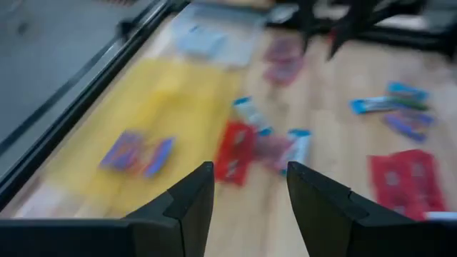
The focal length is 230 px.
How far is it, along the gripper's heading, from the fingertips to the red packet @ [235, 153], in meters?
0.228 m.

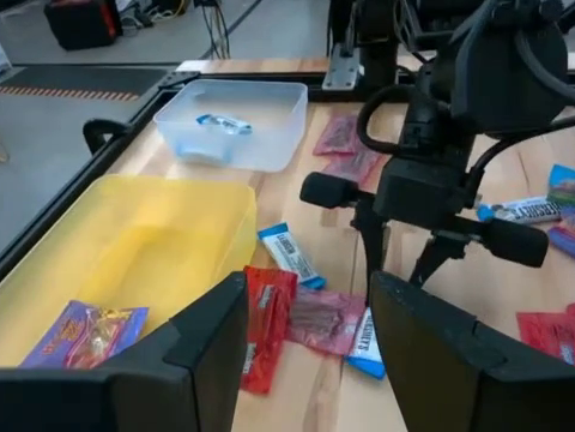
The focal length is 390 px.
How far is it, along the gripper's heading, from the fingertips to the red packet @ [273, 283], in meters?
0.216 m.

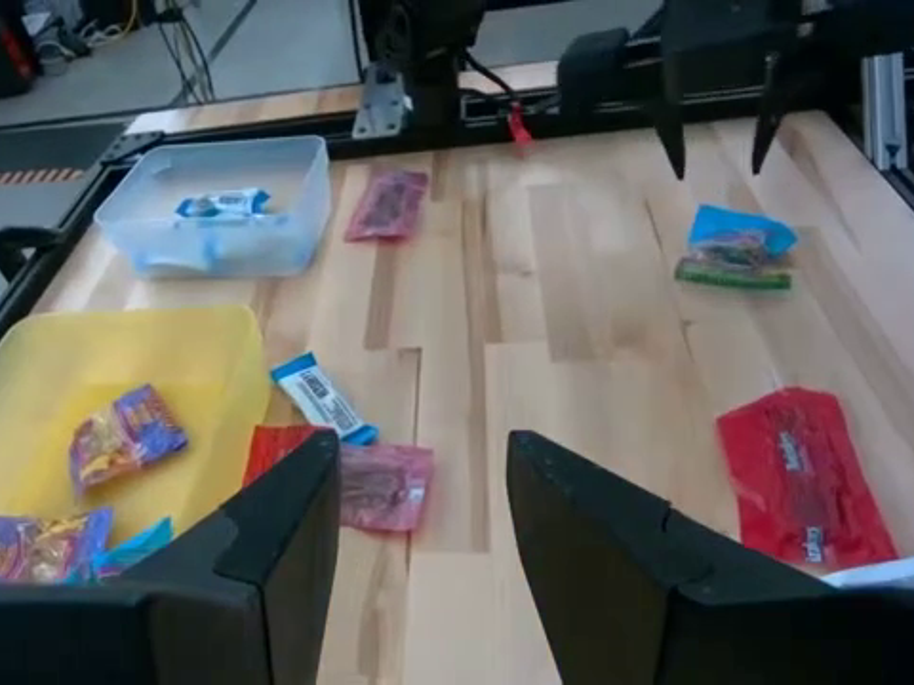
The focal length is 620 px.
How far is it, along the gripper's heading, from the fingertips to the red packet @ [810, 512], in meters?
0.162 m.

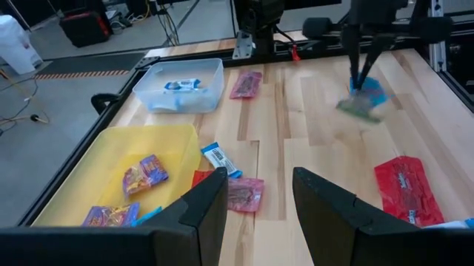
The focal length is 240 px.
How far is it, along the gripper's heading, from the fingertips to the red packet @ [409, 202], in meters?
0.164 m.

